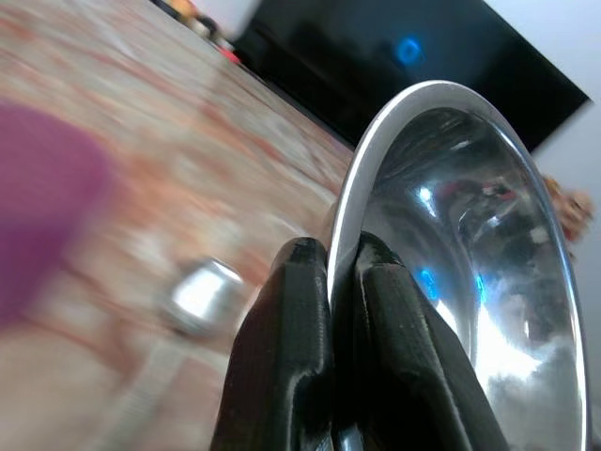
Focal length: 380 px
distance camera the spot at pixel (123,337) 8.1in
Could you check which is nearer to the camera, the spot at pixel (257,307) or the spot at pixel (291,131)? the spot at pixel (257,307)
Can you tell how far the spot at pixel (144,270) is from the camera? 9.8in
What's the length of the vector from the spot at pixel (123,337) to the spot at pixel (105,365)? 0.7in
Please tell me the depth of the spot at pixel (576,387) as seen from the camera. 6.6in
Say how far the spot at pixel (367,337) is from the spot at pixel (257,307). 0.8in
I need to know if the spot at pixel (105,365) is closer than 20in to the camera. yes
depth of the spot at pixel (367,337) 2.5in
